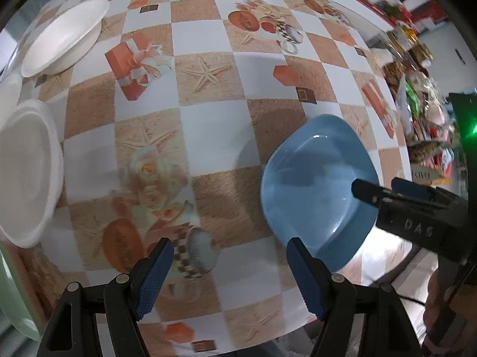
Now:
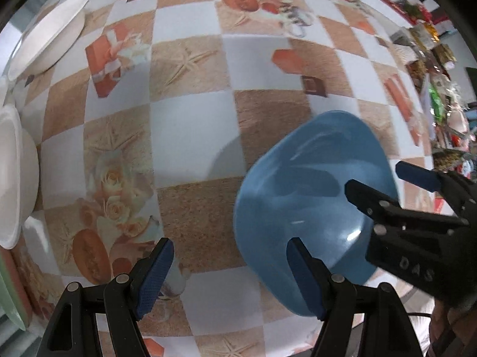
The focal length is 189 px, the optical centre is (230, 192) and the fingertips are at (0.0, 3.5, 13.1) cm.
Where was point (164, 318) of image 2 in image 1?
[195, 298]
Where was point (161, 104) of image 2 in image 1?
[190, 108]
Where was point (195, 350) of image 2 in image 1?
[223, 327]
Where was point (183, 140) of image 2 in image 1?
[211, 138]
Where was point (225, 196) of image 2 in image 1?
[247, 181]
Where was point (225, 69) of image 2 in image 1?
[239, 82]
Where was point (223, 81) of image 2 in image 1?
[238, 92]
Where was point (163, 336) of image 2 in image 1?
[193, 317]
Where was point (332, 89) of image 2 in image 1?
[320, 97]
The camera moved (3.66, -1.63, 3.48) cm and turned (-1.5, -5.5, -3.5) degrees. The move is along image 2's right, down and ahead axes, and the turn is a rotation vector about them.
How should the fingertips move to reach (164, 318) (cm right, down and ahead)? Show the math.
Same point in image 1: (195, 298)
Lens distortion: too large to triangulate
Estimated depth ≈ 13.6 cm
Right of the camera ≈ -6.1 cm
Down from the camera ≈ 11.6 cm
Offset = (right, down, depth) - fingertips = (-6.1, 11.6, 13.6) - (0.0, 3.5, 13.1) = (-6.1, 8.1, 0.5) cm
Between the fingers? no
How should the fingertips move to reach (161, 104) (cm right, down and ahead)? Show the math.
Same point in image 1: (190, 108)
Lens distortion: too large to triangulate
Estimated depth ≈ 12.7 cm
Right of the camera ≈ -5.3 cm
Down from the camera ≈ -6.8 cm
Offset = (right, down, depth) - fingertips = (-5.3, -6.8, 12.7) - (0.0, 3.5, 13.1) = (-5.3, -10.3, -0.4) cm
Between the fingers? no
